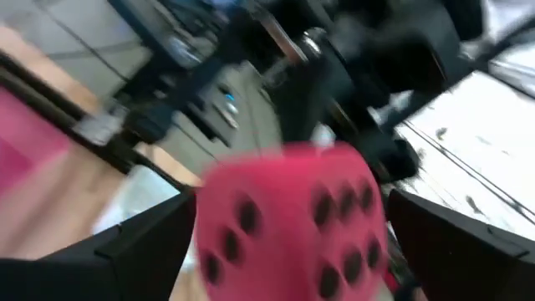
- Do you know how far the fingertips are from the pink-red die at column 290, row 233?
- approximately 0.015m
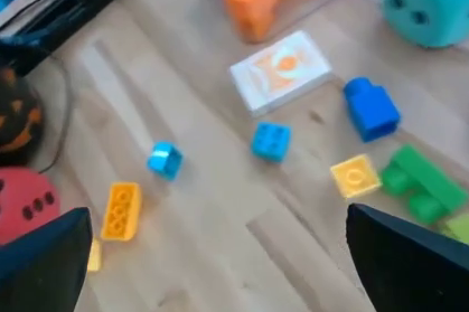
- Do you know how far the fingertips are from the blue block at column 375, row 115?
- approximately 0.277m
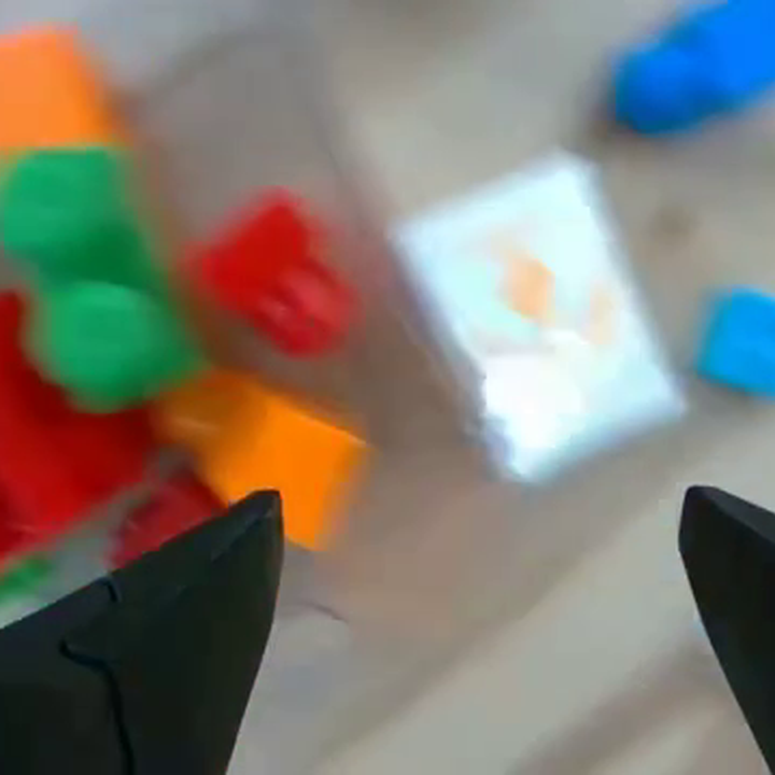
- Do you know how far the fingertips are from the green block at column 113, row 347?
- approximately 0.100m
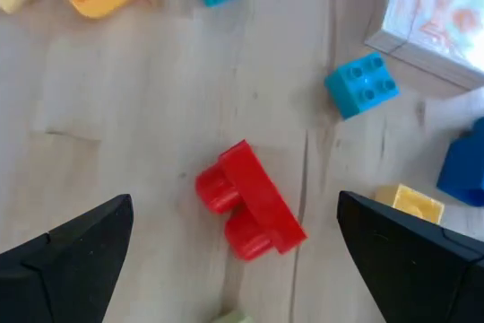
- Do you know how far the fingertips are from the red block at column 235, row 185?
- approximately 0.047m
